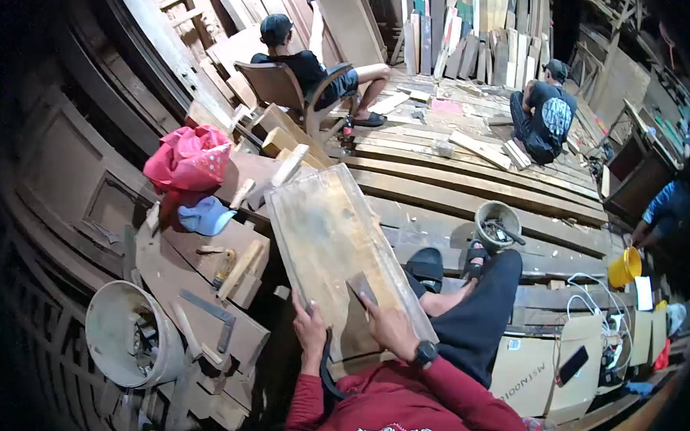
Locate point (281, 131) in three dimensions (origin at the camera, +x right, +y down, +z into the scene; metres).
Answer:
(-0.333, -0.441, 1.161)

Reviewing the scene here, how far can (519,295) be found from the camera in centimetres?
70.2

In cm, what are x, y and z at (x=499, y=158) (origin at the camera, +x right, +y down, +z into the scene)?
(115.9, -42.8, 147.6)

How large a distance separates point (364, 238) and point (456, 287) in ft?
1.365

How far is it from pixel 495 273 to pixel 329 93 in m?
1.433

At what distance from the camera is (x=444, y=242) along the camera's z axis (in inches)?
53.32

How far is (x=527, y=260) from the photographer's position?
1.154 meters

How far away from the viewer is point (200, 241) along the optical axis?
701mm

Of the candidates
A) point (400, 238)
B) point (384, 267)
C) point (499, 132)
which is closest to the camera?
point (384, 267)

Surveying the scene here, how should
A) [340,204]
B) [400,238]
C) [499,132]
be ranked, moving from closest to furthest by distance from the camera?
[340,204]
[400,238]
[499,132]

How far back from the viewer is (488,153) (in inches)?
59.52

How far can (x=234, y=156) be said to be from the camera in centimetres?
95.7

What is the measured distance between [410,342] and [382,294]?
0.539 feet

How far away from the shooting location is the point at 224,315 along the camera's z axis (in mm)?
561

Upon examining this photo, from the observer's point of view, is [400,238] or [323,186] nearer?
[323,186]

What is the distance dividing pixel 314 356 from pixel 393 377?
0.183 metres

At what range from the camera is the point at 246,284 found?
59.7cm

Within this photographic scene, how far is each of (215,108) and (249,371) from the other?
1.257 meters

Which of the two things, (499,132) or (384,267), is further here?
(499,132)

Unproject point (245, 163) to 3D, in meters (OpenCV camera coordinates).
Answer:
(-0.404, -0.210, 0.886)

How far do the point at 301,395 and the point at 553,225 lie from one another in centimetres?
182.9

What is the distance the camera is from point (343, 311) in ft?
1.781

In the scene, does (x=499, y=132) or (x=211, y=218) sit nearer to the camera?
(x=211, y=218)
